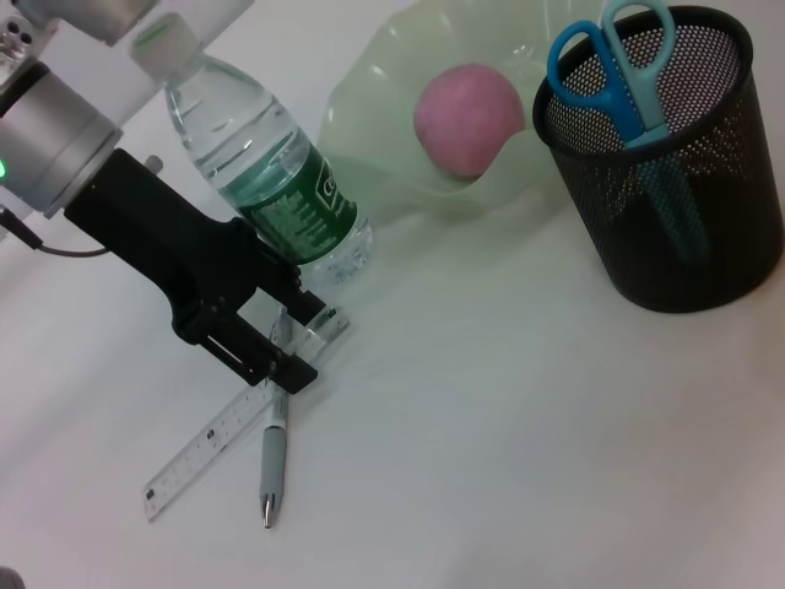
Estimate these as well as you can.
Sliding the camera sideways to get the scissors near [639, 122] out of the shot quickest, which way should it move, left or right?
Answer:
Left
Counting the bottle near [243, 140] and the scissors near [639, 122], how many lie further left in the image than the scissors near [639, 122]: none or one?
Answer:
One
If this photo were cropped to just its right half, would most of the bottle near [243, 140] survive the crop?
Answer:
No
